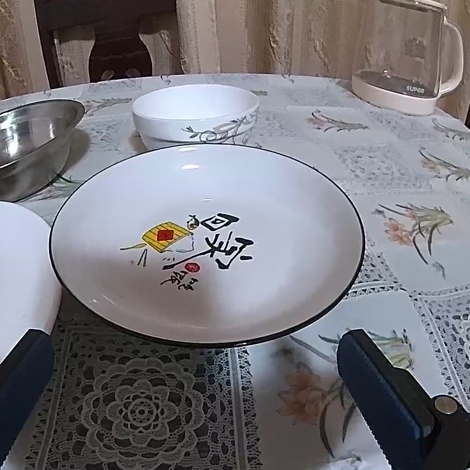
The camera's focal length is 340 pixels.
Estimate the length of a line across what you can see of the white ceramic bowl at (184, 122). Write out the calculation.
Physical size: about 10.0 cm
Edges: (133, 119), (256, 112)
Size in the image = sqrt((256 - 133)^2 + (119 - 112)^2) = 123 px
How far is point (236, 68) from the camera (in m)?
0.670
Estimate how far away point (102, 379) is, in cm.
14.9
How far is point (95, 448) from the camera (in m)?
0.122
